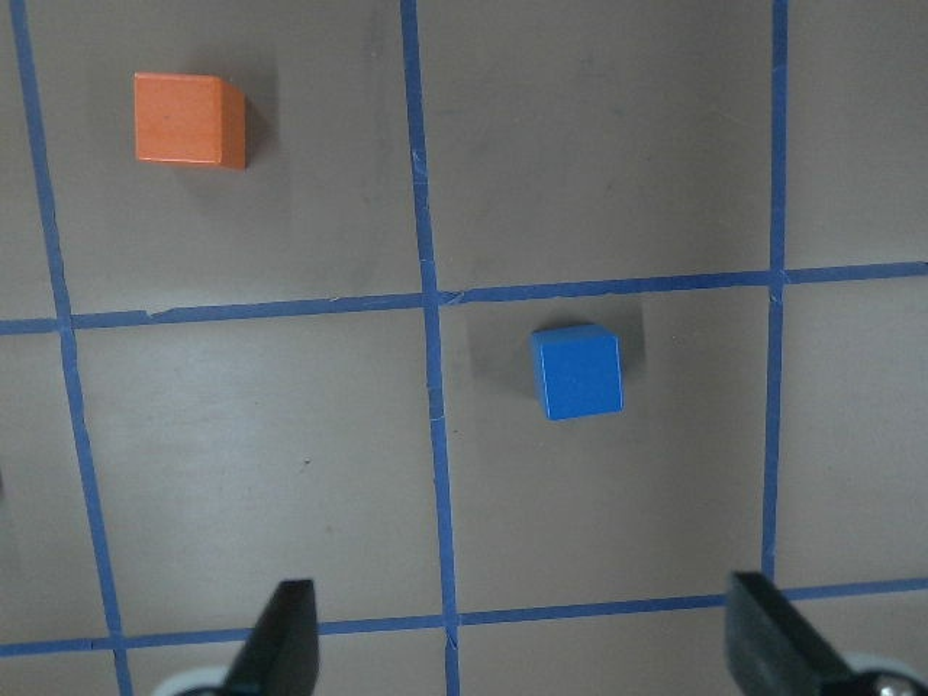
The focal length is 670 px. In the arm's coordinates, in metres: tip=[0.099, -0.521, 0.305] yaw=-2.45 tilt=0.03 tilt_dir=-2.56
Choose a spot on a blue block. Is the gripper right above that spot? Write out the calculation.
Blue block: at (577, 369)
Going straight down, the gripper lands at: (472, 381)
Offset right in the picture ≈ 0.063 m
Offset up in the picture ≈ 0.015 m
Picture right, in the arm's axes = (cos(yaw), sin(yaw)) = (cos(-2.45), sin(-2.45)) = (-0.770, -0.638)
Picture up, in the arm's axes = (-sin(yaw), cos(yaw)) = (0.638, -0.770)
Move = offset right × picture right + offset up × picture up = 0.063 × (-0.770, -0.638) + 0.015 × (0.638, -0.770) = (-0.039, -0.052) m
New position = tip + move = (0.099, -0.521) + (-0.039, -0.052) = (0.060, -0.573) m
Distance to move = √((-0.039)² + (-0.052)²) = 0.065 m
Lined up (within 0.02 m)? 0.065 ≥ 0.02, so no
